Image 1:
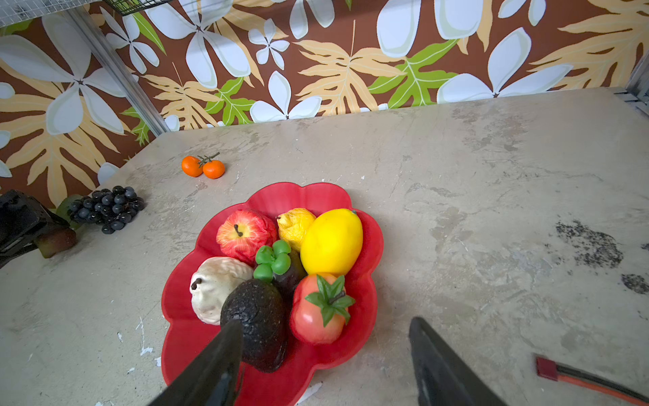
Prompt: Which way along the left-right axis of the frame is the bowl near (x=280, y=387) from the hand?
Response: Left.

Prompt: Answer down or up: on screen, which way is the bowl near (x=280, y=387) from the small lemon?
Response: Down.

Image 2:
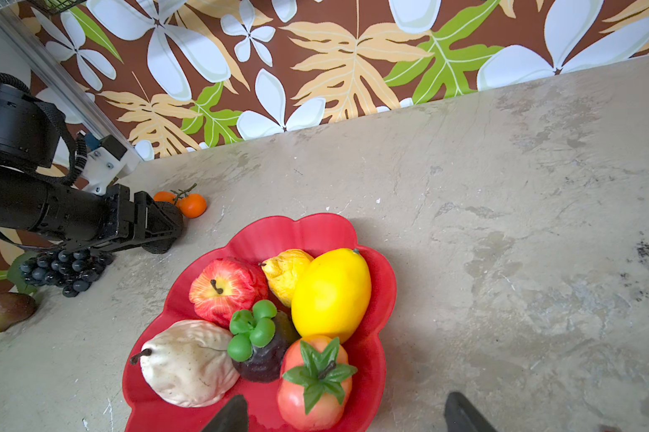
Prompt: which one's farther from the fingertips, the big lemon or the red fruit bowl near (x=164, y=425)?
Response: The red fruit bowl.

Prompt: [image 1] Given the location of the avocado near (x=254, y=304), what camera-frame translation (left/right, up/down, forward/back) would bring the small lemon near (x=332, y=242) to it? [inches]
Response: 2.7 inches to the left; 1.7 inches down; 1.6 inches back.

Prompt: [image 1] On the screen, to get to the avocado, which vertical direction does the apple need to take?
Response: Down.

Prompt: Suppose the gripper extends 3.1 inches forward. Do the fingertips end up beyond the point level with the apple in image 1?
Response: No.

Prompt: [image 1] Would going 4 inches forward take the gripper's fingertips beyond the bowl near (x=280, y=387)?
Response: Yes.

